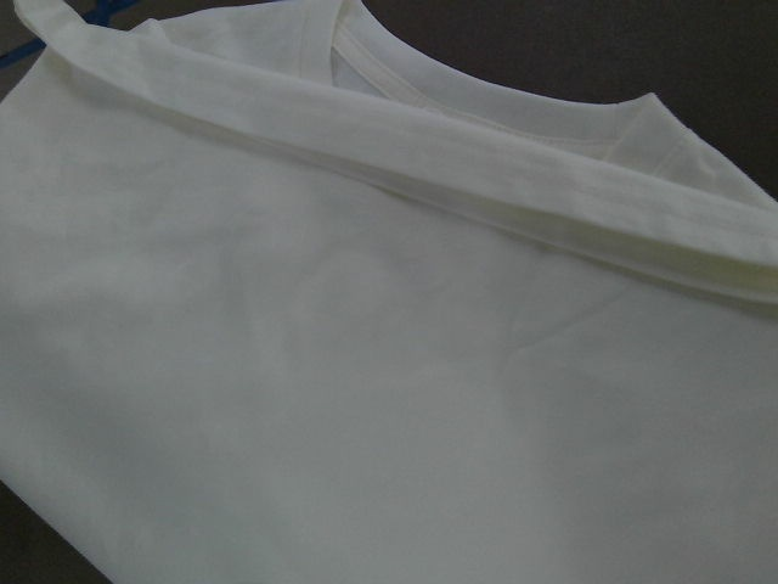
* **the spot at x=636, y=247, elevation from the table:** 0.0in.
